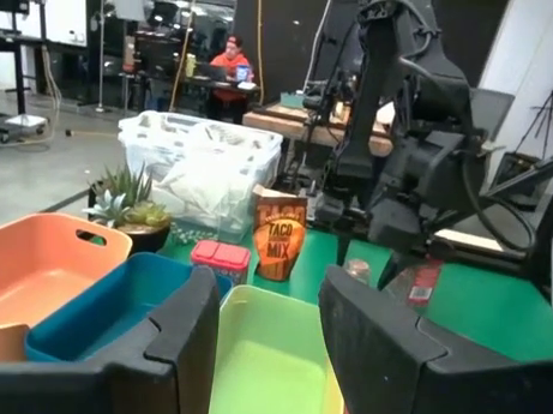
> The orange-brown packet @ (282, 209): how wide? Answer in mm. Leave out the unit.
78
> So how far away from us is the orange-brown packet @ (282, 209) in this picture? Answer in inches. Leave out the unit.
22
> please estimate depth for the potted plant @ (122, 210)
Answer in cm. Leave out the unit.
54
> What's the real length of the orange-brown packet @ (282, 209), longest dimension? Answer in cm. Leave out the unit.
13
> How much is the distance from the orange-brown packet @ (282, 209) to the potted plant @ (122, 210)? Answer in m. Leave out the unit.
0.23
